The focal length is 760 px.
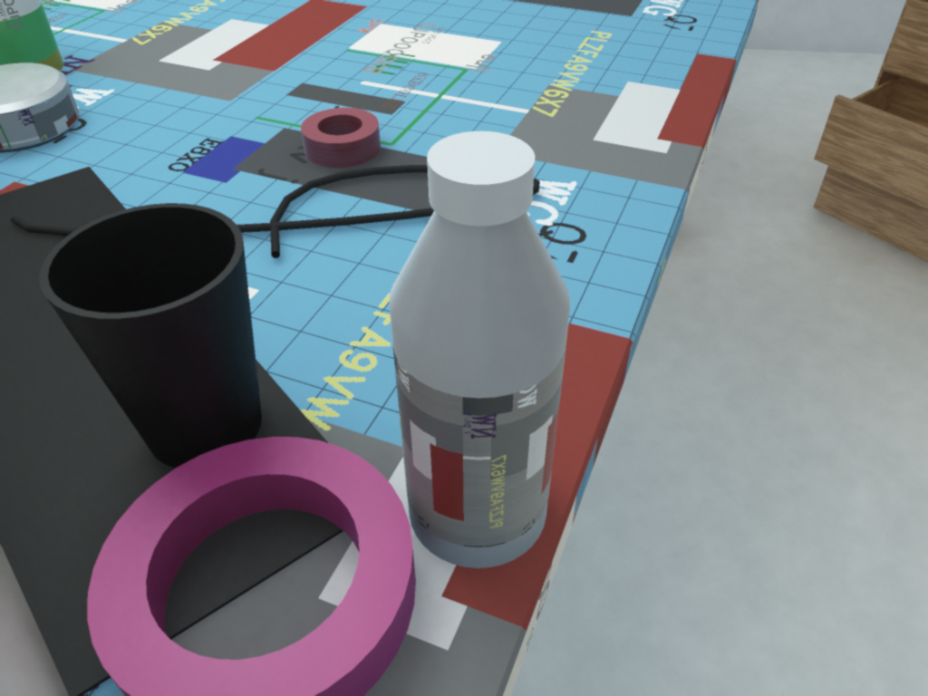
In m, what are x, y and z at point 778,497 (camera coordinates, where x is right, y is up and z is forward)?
(0.520, -0.246, 1.248)

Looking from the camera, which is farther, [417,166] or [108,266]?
[417,166]

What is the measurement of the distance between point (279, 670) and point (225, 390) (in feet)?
0.38

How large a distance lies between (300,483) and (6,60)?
1.746ft

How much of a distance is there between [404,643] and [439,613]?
1.7 centimetres

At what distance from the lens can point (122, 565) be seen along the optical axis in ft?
0.90

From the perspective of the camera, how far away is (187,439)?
1.043 feet

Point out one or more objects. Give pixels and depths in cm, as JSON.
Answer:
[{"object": "bottle", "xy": [478, 355], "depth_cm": 22.2}]

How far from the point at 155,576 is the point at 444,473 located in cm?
11.6

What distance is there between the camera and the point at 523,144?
215mm

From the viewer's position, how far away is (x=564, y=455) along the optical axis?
342 millimetres

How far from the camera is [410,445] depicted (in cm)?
26.9

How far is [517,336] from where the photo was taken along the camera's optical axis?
0.22m

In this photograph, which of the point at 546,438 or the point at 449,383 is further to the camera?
the point at 546,438

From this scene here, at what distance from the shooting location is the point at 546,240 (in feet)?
1.53

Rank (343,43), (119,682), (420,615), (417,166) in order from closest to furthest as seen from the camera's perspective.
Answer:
(119,682), (420,615), (417,166), (343,43)

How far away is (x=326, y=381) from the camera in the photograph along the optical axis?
1.239ft

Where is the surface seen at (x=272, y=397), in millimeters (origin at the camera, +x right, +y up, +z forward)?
(-93, -24, 367)
